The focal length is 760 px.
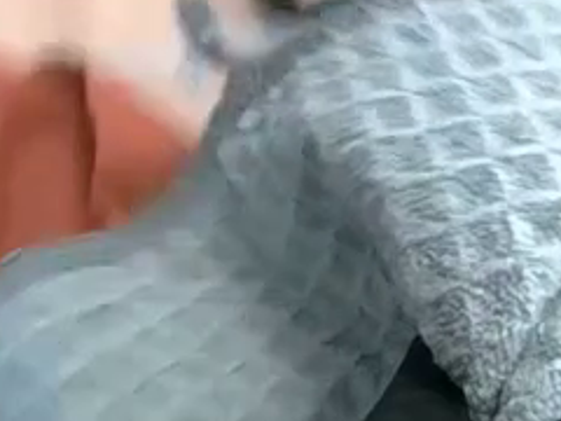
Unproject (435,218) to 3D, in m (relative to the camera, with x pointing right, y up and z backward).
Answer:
(0.020, -0.001, -0.095)

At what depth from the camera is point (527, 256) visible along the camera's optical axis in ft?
0.29

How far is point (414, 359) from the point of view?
0.09 meters

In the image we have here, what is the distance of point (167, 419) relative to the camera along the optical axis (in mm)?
109

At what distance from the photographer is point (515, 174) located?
9.7 cm

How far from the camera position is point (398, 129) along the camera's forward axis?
10.7 cm

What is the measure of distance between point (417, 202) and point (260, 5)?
1.226 feet

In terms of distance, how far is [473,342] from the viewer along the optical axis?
3.24 inches

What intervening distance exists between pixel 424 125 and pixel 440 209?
0.02m

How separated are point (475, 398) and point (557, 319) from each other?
0.01m

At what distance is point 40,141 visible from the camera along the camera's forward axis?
0.654ft

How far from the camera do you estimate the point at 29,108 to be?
0.665 ft

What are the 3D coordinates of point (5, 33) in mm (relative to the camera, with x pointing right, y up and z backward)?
(-133, 87, -403)

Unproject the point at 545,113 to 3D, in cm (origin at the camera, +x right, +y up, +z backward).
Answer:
(3.8, 1.4, -10.4)

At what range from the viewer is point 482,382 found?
0.08 m
